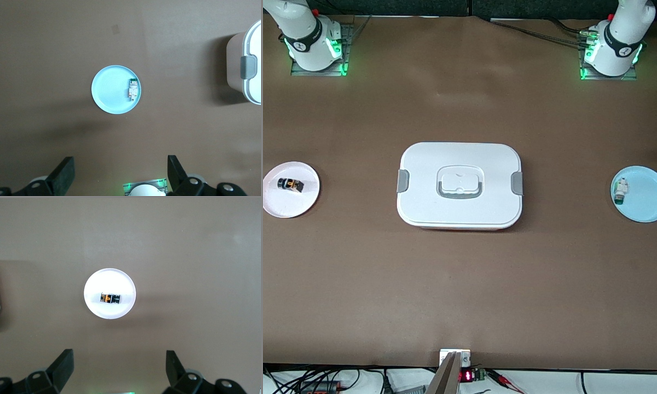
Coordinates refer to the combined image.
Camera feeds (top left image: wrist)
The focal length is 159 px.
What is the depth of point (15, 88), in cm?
60.4
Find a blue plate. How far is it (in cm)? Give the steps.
Location: (110, 90)
Edges: (91, 89), (140, 89)
Span in pixels = 140 - 91 = 49 px
Physical span ~ 18.4 cm
Distance = focal length * physical span / span in pixels = 159 * 18.4 / 49 = 59.7 cm
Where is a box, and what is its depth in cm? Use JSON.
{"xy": [251, 65], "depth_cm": 43.3}
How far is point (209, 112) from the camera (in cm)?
62.4
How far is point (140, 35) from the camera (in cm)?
55.7
